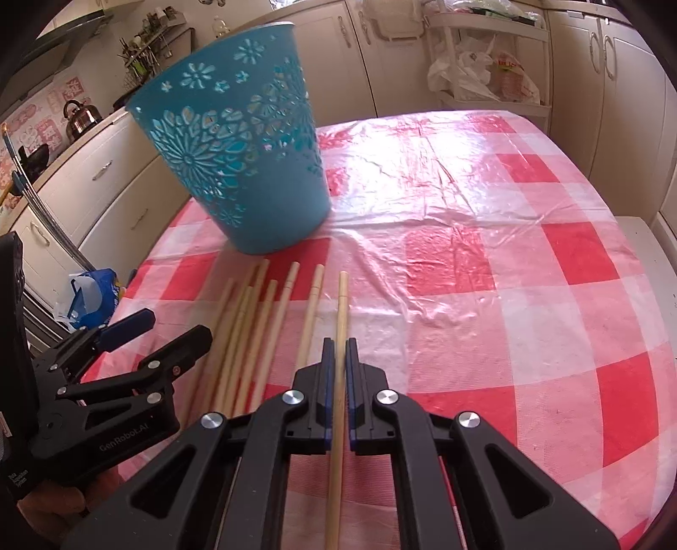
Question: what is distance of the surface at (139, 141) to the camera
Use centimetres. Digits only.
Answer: 88.3

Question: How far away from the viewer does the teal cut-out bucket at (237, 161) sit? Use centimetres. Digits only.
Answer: 13.5

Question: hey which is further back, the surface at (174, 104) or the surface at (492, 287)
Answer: surface at (492, 287)

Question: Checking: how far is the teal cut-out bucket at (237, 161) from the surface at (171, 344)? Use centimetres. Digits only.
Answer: 11.2

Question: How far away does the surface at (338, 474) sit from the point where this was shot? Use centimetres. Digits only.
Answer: 9.6

